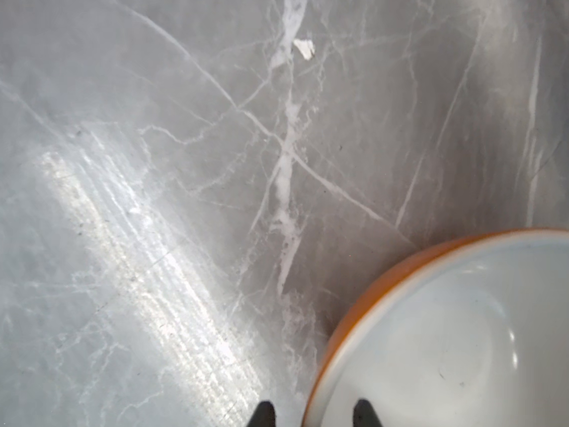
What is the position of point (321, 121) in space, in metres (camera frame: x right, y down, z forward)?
(0.014, -0.032, 0.126)

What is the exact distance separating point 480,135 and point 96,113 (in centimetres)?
14.1

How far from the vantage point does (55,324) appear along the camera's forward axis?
13.3 centimetres

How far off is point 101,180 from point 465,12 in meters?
0.144

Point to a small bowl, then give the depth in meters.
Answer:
(521, 376), 0.125 meters

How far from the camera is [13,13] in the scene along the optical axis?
0.119 m

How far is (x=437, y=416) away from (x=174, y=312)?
0.115 meters

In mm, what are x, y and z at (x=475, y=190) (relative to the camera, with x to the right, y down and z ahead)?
(78, -9, 132)

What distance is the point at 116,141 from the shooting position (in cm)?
12.5

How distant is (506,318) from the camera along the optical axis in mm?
126

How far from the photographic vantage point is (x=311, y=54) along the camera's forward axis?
12.3 centimetres

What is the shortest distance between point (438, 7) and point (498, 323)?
11.5 centimetres

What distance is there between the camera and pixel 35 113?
0.123 m

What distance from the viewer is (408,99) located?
0.126 metres

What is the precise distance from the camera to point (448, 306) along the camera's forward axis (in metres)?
0.128
